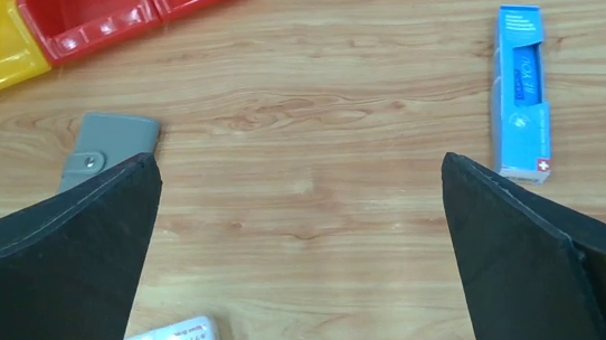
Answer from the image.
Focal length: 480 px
[INFO] the blue box at [520, 92] depth value: 40.8 cm
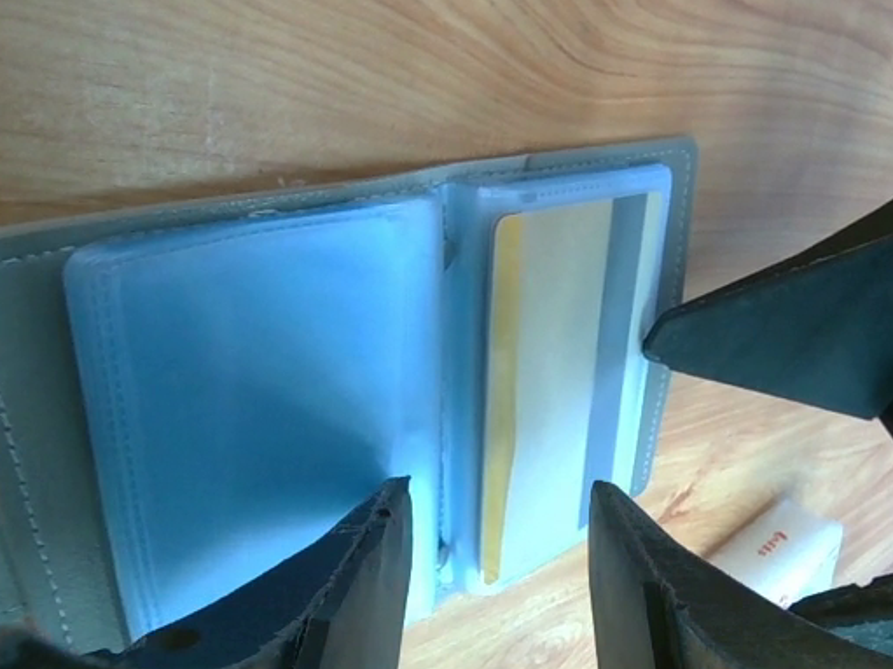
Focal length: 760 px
[INFO] the credit cards at [563, 355] depth value: 16.8 cm
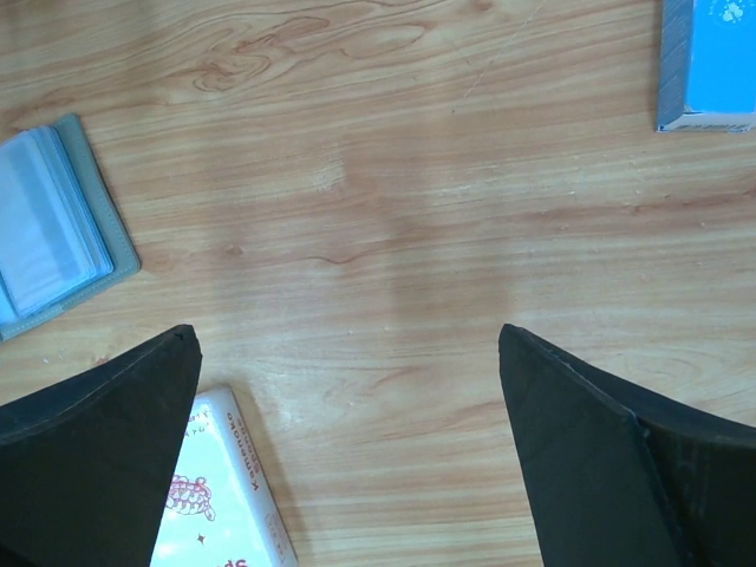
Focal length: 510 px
[INFO] the small blue box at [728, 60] depth value: 20.6 cm
